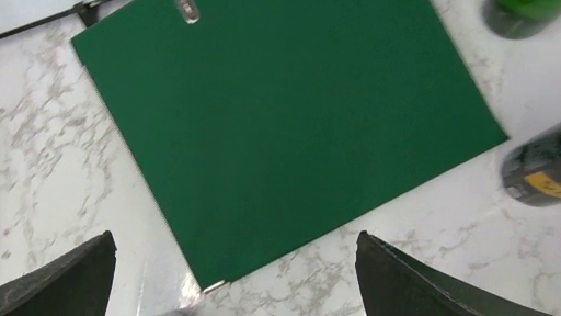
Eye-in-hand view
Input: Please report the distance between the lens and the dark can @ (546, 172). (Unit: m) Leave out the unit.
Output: 0.30
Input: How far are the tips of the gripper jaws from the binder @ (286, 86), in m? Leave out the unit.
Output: 0.28
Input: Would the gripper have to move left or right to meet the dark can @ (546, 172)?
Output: right
